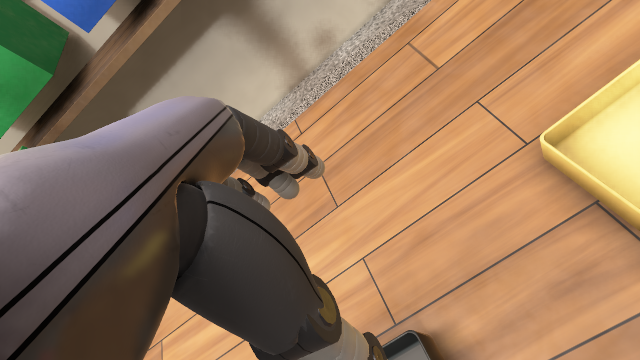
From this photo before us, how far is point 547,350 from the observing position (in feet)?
1.10

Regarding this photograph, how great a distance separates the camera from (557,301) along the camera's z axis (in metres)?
0.35

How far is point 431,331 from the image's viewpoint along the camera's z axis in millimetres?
401

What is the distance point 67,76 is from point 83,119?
0.27 meters

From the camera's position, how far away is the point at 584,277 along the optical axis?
1.124 ft

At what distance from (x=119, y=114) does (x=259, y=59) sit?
2.897 feet

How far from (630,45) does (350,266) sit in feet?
1.44

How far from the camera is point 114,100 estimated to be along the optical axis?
77.29 inches

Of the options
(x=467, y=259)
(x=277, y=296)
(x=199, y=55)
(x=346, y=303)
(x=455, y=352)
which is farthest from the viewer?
(x=199, y=55)

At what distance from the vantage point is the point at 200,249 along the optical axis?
73 millimetres

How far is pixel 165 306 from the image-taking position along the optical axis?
65 millimetres

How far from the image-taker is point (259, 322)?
8.3cm

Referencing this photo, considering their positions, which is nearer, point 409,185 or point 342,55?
point 409,185

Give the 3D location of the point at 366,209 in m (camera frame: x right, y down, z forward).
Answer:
(0.071, 0.045, 0.525)

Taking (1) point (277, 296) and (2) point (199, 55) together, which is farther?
(2) point (199, 55)

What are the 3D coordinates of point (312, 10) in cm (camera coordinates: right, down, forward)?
(-4.3, -97.3, 198.3)

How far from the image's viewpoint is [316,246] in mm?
549

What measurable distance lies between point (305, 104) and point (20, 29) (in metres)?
1.35

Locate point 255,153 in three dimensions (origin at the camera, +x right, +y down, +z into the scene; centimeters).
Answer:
(-2.7, -1.1, 14.5)

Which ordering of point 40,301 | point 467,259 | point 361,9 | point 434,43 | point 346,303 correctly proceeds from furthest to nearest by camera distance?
point 361,9 > point 434,43 > point 346,303 > point 467,259 > point 40,301

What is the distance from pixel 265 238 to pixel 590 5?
584 mm

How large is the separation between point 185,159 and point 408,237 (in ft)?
1.38

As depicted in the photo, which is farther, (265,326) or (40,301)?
(265,326)
